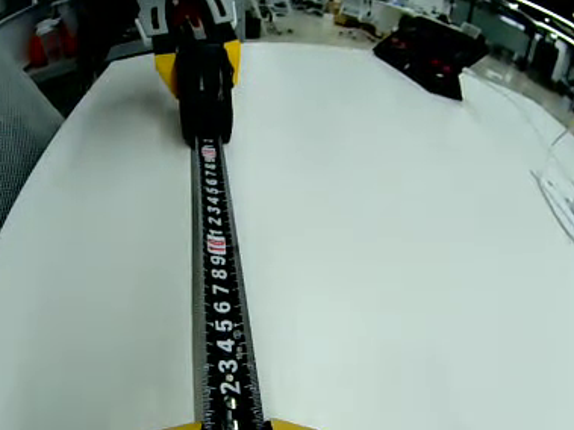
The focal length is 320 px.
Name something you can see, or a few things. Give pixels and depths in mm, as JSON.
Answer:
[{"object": "tape measure", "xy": [206, 105], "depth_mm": 244}, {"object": "blade", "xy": [221, 303], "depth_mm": 149}]

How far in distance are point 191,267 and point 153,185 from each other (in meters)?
0.082

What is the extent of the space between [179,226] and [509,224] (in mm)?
283

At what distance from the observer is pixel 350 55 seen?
53.2 cm

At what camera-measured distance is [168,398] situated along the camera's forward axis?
120mm

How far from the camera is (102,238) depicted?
0.592 feet

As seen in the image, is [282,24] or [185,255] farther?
[282,24]

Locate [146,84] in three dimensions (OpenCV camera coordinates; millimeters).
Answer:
(-178, -182, 375)

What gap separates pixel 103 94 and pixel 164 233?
0.289m

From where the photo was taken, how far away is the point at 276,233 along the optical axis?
0.200 metres

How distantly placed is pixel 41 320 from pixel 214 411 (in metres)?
0.115

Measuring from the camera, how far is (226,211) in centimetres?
19.8

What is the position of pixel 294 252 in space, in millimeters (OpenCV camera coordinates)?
(5, 22, 191)

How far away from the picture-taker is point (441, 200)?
0.251 metres

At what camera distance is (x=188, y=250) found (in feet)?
0.597

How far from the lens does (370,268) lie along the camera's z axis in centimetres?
18.9

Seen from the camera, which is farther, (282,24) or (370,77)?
(282,24)

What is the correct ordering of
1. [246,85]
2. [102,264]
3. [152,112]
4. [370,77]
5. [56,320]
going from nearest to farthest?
[56,320] < [102,264] < [152,112] < [246,85] < [370,77]
